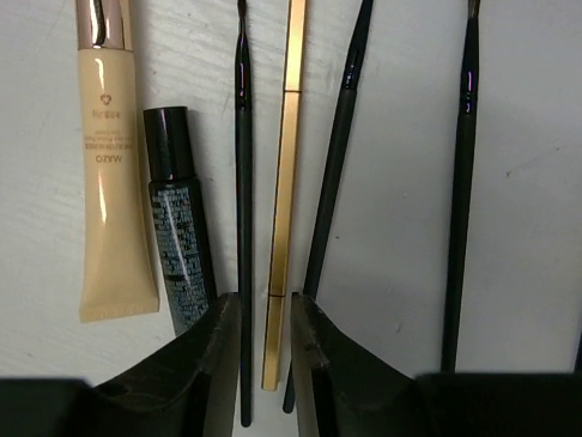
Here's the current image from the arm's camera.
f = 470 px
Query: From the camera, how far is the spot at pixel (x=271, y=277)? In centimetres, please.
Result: 17.5 centimetres.
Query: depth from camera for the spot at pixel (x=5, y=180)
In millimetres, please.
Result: 176 millimetres.
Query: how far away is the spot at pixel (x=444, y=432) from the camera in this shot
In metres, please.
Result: 0.032 metres.
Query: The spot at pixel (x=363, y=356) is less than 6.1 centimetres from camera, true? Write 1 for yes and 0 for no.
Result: 0
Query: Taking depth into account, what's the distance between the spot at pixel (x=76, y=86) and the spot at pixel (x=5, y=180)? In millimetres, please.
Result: 47 millimetres.
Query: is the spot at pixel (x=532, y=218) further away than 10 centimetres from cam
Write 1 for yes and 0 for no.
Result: 1
